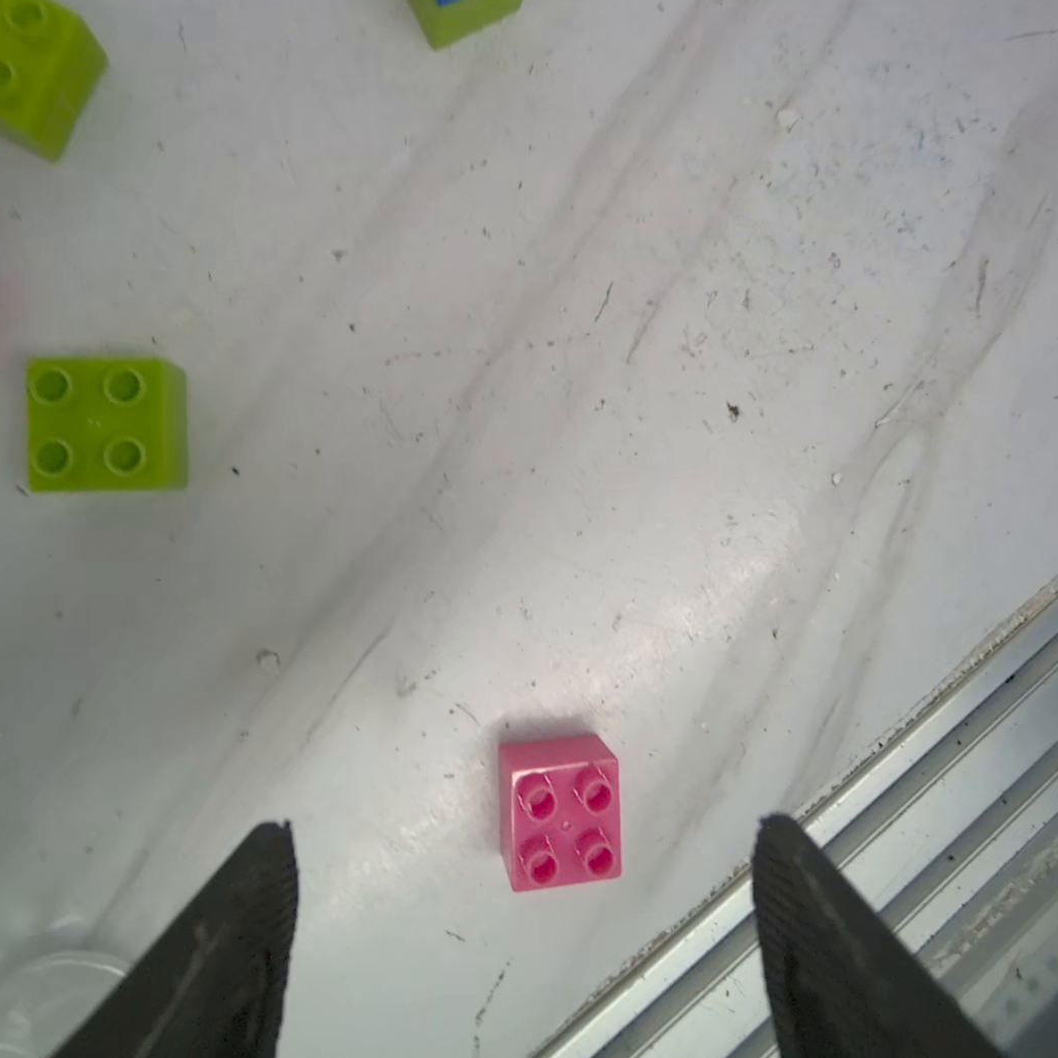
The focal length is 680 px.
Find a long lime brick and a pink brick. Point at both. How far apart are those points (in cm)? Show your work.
Long lime brick: at (479, 10), depth ≈ 19.9 cm
Pink brick: at (560, 800), depth ≈ 19.2 cm
Offset in the image plane ≈ 21.4 cm
Depth offset = 19.9 − 19.2 = 0.7 cm
Total distance = √(offset in the image plane² + depth offset²) = √(21.4² + 0.7²) = 21.4 cm
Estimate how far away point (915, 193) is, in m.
0.240
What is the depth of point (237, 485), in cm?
19.2
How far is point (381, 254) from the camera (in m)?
0.202
